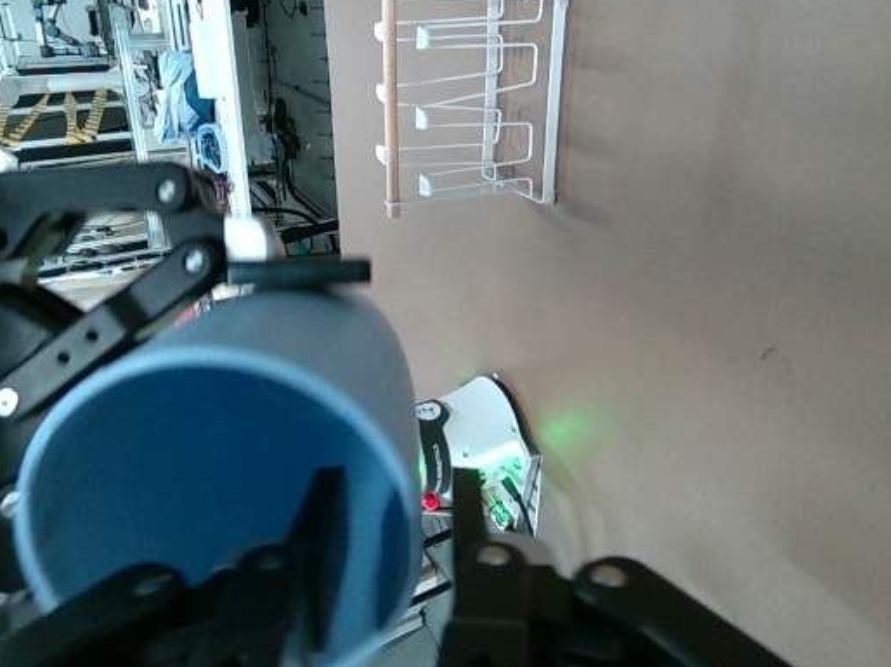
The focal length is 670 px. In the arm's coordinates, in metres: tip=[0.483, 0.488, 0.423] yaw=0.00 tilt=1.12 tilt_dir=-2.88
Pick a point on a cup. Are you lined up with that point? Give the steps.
Cup: at (210, 499)
Going straight down, the gripper lands at: (395, 503)
Offset right in the image ~ -0.030 m
Offset up in the image ~ -0.005 m
Image right, in the arm's axes = (cos(yaw), sin(yaw)) = (cos(0.00), sin(0.00)) = (1.000, 0.000)
Image up, in the arm's axes = (-sin(yaw), cos(yaw)) = (0.000, 1.000)
Move = offset right * image right + offset up * image up = -0.030 * (1.000, 0.000) + (-0.005) * (0.000, 1.000) = (-0.030, -0.005) m
New position = tip + move = (0.483, 0.488) + (-0.030, -0.005) = (0.453, 0.483) m
Length of the move = sqrt((-0.030)**2 + (-0.005)**2) = 0.030 m
Lined up (within 0.02 m)? 0.030 >= 0.02, so no
